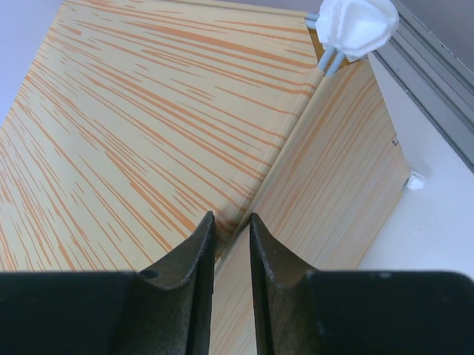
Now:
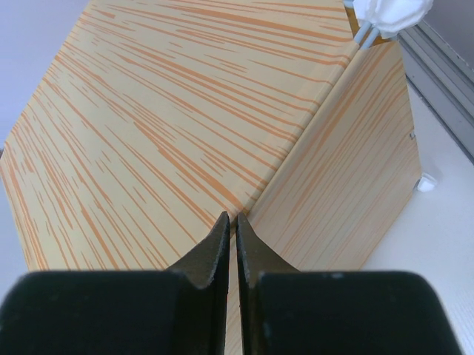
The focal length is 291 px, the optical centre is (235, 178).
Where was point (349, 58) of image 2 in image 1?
[313, 86]
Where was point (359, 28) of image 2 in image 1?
[323, 53]
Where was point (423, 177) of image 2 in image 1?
[412, 175]
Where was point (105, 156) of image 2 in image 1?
[78, 187]
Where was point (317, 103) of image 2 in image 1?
[283, 137]
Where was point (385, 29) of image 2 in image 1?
[350, 54]
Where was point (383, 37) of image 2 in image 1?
[349, 60]
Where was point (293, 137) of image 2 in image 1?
[261, 175]
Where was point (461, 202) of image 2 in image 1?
[451, 198]
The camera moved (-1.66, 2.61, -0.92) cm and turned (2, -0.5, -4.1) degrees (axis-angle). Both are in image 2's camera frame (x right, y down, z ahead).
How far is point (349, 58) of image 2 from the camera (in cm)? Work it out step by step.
In image 1: (313, 86)
Lens distortion: small
With the camera's turn undone = (313, 86) rotated by (-2, 0.5, 4.1) degrees = (321, 103)
Disparity in y = 103 - 58 = 45 px
Pixels from centre = 103 - 178 = -75 px
Depth = (focal length · move down - pixels from centre · move ahead) / disparity = (291 · 2.61 - (-75) · (-0.92)) / 45 = (759.51 - 69) / 45 = 690.51 / 45 = 15.3 cm
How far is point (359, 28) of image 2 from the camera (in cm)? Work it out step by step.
In image 1: (323, 53)
Lens distortion: small
With the camera's turn undone = (323, 53) rotated by (-2, 0.5, 4.1) degrees = (333, 71)
Disparity in y = 71 - 28 = 43 px
Pixels from centre = 71 - 178 = -107 px
Depth = (focal length · move down - pixels from centre · move ahead) / disparity = (291 · 2.61 - (-107) · (-0.92)) / 43 = (759.51 - 98.44) / 43 = 661.07 / 43 = 15.4 cm
